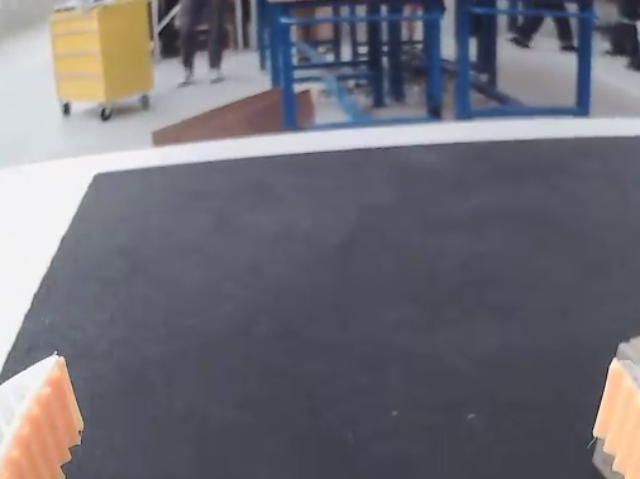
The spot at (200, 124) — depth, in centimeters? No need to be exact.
It's roughly 280 centimeters from the lens.
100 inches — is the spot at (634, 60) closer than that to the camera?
No.
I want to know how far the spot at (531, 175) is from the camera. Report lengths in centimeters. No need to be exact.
Its depth is about 84 centimeters.
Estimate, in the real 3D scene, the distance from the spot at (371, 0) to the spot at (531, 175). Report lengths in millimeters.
2184 millimeters
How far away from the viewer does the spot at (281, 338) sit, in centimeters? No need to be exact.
I'd estimate 52 centimeters.
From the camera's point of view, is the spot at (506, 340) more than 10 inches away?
Yes.
